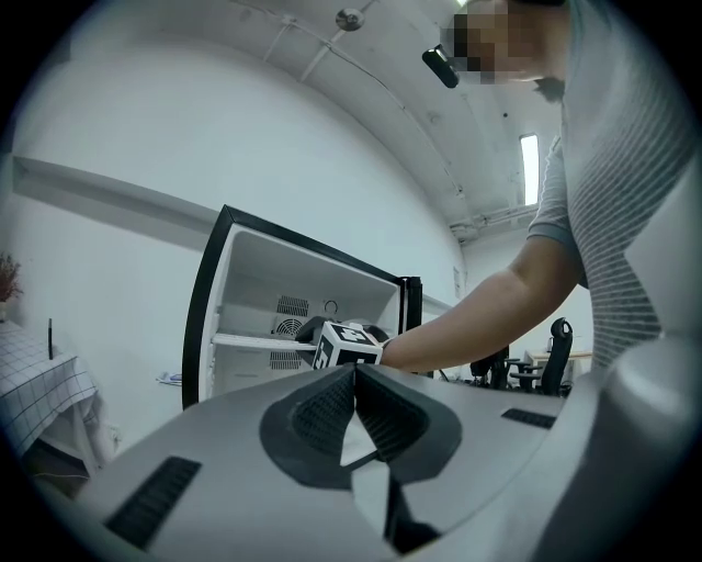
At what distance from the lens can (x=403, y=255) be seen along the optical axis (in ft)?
4.876

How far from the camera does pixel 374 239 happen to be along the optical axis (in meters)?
1.233

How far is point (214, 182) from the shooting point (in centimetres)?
55.8

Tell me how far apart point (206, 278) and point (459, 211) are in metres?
3.234

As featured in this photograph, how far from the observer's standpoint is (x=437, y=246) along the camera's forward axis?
2163 millimetres

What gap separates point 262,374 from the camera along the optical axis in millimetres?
359

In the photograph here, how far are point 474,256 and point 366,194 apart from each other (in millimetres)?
3116

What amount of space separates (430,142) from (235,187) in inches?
75.78

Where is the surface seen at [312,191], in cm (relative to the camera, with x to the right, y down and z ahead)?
(-23.2, -54.3, 90.6)

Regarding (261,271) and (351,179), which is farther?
(351,179)

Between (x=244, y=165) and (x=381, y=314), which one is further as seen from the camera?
(x=244, y=165)

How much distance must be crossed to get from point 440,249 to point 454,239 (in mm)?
1104

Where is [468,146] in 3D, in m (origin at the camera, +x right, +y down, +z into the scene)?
(1.475, -1.701, 1.460)

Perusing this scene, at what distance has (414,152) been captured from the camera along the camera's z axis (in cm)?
161.8

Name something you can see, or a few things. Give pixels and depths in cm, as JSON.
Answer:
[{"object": "fridge", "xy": [236, 273], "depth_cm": 33.9}]

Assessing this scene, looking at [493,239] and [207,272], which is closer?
[207,272]

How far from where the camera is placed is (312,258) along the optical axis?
276 mm

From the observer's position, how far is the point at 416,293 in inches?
15.58
